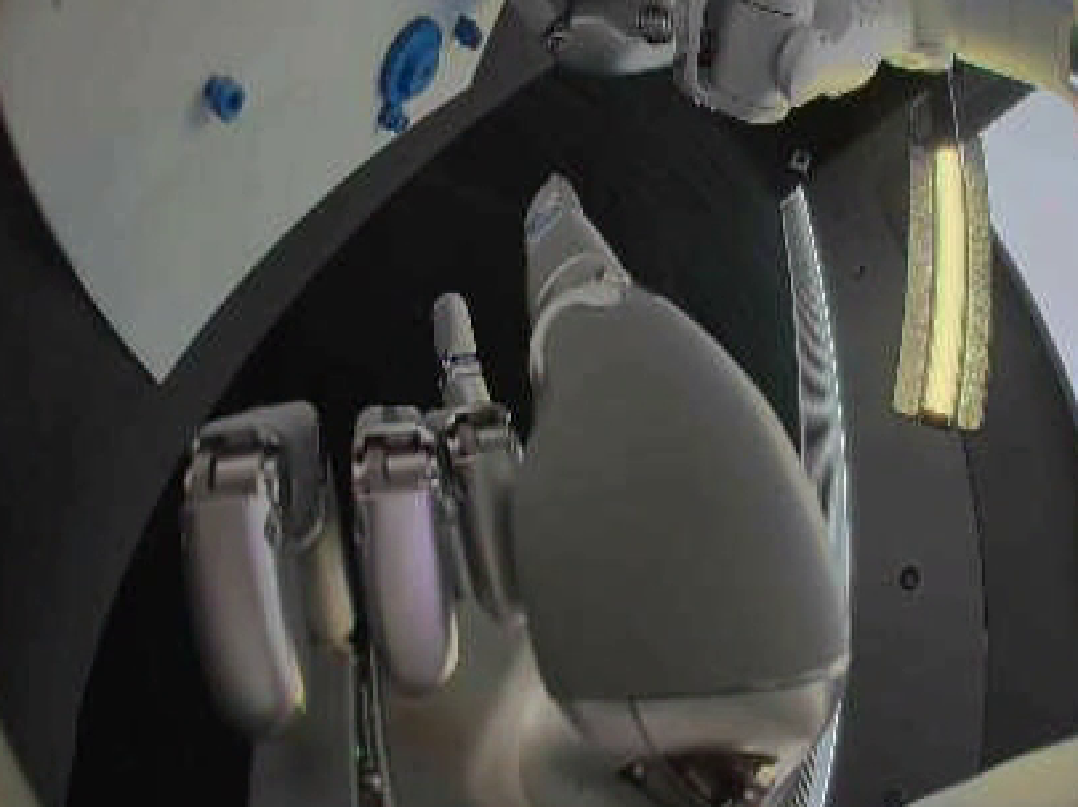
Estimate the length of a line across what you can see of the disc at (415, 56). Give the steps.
Real size ≈ 5.8 cm
Edges: (393, 100), (433, 21)
Apparent size = √((433 − 393)² + (100 − 21)²) = 89 px
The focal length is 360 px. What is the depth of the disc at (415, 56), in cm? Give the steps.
Distance from the camera = focal length × real size ÷ apparent size = 360 × 5.8 ÷ 89 = 23.5 cm
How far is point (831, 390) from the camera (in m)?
1.42
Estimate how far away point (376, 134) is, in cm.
26.6
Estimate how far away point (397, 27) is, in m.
0.20
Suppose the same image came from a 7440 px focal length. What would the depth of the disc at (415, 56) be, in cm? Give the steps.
Distance from the camera = focal length × real size ÷ apparent size = 7440 × 5.8 ÷ 89 = 484.9 cm
